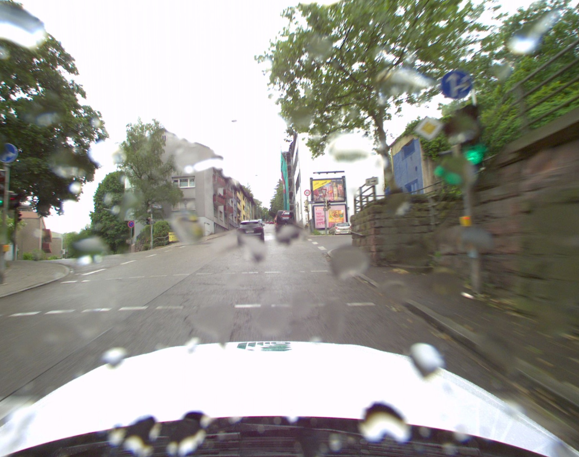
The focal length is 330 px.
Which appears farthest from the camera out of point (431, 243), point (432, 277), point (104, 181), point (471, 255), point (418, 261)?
point (104, 181)

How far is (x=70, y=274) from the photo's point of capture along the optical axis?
11591 millimetres

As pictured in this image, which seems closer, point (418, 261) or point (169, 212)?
point (418, 261)

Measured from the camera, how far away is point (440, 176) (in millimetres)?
29066

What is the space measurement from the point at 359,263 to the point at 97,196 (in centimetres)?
6136

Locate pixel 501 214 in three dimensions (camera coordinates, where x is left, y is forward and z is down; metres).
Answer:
(-3.54, 5.90, -0.24)

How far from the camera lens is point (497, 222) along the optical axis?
236 inches

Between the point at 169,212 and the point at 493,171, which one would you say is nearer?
the point at 493,171

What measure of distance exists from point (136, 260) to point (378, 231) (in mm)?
11254

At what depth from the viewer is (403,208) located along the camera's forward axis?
9.96 metres

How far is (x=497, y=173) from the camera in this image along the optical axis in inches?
232

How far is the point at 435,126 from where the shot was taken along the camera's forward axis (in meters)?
6.55

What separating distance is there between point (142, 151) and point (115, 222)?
93.9ft

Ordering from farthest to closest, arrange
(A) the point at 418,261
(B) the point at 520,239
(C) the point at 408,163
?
(C) the point at 408,163
(A) the point at 418,261
(B) the point at 520,239

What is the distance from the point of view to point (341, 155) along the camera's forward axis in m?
39.3

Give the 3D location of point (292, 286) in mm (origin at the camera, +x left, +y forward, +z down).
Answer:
(-4, 7704, 1326)

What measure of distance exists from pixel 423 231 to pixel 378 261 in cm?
166

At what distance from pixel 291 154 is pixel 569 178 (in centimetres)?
4564

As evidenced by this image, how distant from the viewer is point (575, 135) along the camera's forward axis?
4482 millimetres

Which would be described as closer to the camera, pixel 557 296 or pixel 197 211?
pixel 557 296

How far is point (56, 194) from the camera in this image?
675 inches

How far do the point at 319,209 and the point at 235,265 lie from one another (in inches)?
1097

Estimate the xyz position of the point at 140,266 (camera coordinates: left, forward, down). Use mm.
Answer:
(6026, 12528, 1509)
